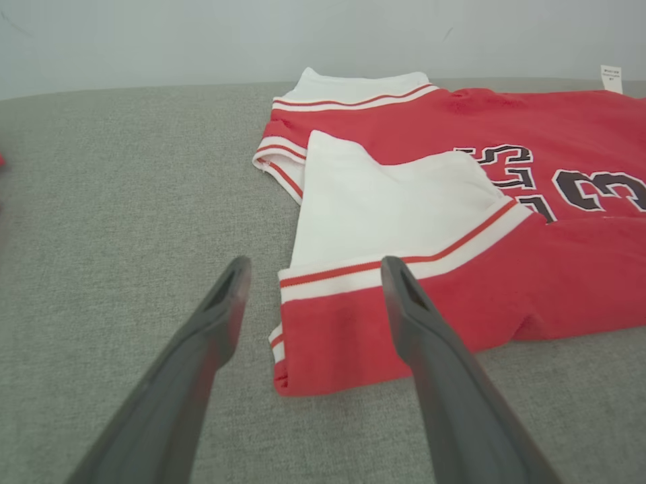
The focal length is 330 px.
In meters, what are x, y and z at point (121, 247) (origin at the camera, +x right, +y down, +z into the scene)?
(-0.114, 0.003, 0.180)

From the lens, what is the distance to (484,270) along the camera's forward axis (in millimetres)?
165

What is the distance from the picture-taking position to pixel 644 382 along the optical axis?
15.8 cm

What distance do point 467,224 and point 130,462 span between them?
177mm

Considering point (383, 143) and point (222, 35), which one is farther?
point (222, 35)

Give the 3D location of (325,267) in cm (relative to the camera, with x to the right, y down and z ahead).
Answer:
(0.1, 1.2, 15.6)

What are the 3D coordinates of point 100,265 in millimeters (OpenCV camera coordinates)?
(-121, 13, 172)

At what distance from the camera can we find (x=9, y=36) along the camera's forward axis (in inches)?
14.24

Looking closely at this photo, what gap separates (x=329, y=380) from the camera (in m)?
0.135

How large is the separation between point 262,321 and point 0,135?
28.1 centimetres

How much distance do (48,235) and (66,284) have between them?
0.041 metres

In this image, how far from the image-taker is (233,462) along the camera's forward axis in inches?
5.04

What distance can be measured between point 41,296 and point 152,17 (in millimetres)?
380

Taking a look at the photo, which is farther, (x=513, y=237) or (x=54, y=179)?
(x=54, y=179)

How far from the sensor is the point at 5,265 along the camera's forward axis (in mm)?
170

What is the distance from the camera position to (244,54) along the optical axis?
434 mm

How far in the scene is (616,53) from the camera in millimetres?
532

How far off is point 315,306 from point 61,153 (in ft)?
0.755

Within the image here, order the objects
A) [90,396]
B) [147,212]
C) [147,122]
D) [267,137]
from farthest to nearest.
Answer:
1. [147,122]
2. [267,137]
3. [147,212]
4. [90,396]

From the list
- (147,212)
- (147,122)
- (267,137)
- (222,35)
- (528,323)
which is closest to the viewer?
(528,323)

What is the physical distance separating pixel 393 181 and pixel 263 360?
5.20 inches

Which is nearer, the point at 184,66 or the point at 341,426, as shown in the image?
the point at 341,426

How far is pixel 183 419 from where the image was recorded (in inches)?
2.50
